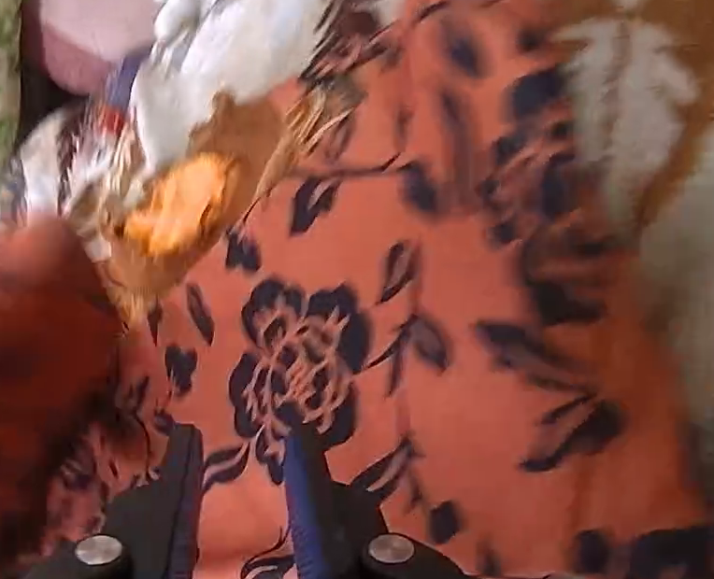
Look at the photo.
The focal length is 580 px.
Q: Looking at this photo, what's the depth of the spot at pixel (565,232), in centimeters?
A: 13 cm
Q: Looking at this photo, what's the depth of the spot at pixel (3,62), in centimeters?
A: 43 cm
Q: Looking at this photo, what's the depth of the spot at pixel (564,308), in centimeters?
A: 13 cm
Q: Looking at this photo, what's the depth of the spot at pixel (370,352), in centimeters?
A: 19 cm
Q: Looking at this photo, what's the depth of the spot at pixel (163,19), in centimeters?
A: 41 cm
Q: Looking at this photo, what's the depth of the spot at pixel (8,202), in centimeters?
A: 57 cm
